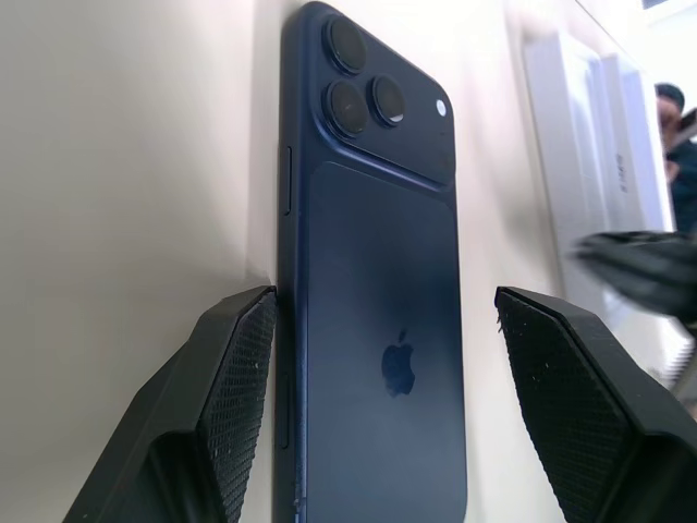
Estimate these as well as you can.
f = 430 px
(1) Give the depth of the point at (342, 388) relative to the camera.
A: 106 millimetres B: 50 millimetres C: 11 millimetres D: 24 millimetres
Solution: A: 106 millimetres
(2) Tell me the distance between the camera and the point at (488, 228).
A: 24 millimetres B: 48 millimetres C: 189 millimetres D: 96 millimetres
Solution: C: 189 millimetres
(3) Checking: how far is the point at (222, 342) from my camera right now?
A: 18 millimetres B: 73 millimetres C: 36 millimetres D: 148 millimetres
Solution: B: 73 millimetres
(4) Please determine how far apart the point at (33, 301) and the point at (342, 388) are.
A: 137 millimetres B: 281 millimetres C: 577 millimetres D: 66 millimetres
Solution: D: 66 millimetres
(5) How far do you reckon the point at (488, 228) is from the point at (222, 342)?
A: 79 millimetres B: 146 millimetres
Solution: B: 146 millimetres
